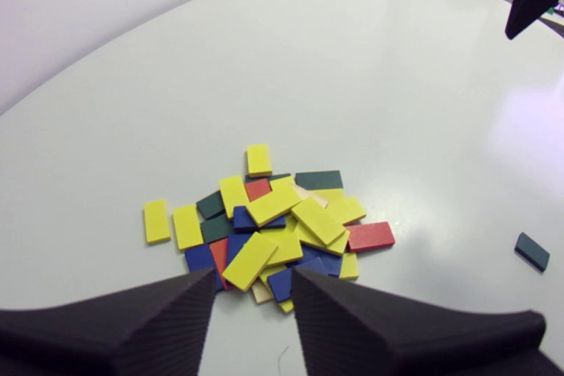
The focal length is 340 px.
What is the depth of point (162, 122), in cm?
37.8
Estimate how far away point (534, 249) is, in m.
0.230
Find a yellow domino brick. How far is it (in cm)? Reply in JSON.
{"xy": [260, 247], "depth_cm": 24.5}
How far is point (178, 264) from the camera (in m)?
0.268
